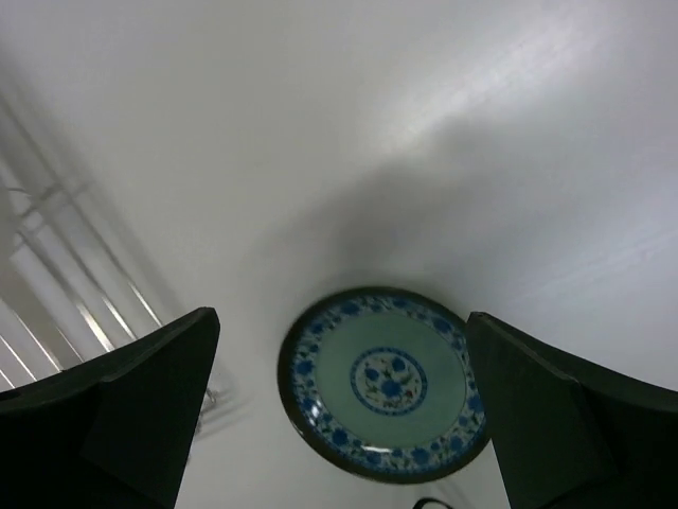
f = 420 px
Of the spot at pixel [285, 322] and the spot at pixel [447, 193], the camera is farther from the spot at pixel [285, 322].
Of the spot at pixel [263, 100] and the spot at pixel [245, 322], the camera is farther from the spot at pixel [245, 322].
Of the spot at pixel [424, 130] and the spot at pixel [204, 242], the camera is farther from the spot at pixel [204, 242].
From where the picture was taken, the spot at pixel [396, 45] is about 22.8 cm away.
